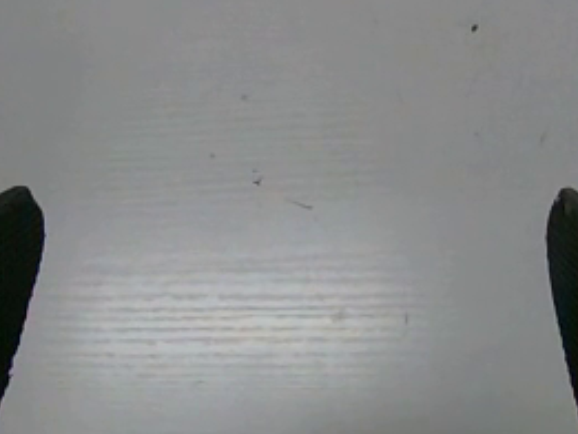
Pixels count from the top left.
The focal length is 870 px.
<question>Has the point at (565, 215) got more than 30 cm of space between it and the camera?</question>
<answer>no</answer>
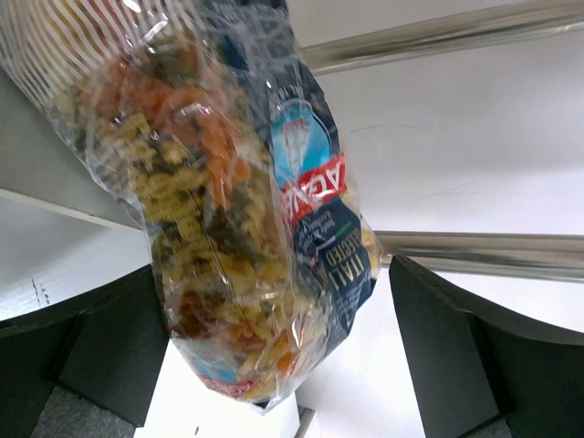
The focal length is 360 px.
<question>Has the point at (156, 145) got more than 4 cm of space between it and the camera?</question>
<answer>yes</answer>
